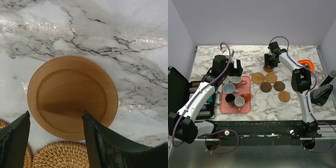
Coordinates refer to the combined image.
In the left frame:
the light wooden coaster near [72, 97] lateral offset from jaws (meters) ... right by 0.016
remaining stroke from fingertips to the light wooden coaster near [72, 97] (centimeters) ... 1.6
